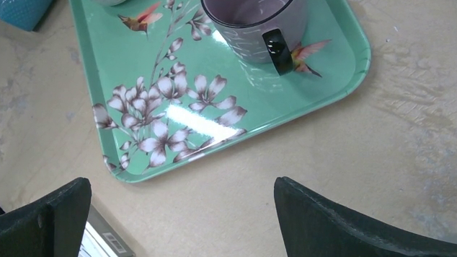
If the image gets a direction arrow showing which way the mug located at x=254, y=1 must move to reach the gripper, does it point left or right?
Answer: Left
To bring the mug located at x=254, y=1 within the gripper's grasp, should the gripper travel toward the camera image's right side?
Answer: Yes
